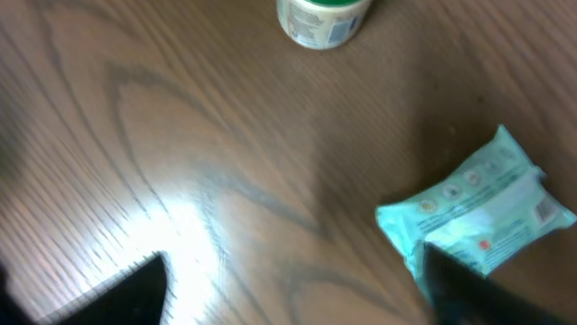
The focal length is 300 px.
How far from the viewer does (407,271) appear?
225mm

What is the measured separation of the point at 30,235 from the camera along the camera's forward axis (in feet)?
0.730

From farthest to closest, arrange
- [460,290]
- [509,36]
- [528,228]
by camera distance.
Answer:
[509,36], [528,228], [460,290]

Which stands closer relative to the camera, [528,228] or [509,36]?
[528,228]

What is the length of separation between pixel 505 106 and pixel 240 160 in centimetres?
21.3

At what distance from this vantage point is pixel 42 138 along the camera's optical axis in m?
0.229

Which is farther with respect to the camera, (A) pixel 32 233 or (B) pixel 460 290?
(A) pixel 32 233

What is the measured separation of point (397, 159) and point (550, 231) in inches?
5.11

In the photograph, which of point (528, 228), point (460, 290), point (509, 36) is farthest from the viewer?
point (509, 36)

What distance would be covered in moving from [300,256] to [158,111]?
15.5 cm

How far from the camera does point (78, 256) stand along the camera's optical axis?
22.2cm

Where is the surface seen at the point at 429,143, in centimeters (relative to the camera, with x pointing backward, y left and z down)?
(-23.3, -11.0, -1.4)

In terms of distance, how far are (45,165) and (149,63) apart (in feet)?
0.364

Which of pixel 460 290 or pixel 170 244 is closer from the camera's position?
pixel 460 290

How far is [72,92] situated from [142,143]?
0.230 ft

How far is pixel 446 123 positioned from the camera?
235 millimetres

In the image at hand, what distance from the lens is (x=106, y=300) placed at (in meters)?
0.066

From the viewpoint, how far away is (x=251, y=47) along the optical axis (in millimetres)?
237

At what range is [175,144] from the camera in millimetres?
230

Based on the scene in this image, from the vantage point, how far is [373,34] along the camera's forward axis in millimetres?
240

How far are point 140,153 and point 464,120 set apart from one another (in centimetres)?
25.4

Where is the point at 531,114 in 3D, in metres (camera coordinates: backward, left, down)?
(-0.236, -0.193, -0.038)

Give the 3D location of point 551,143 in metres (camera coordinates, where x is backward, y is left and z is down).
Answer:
(-0.234, -0.207, -0.015)
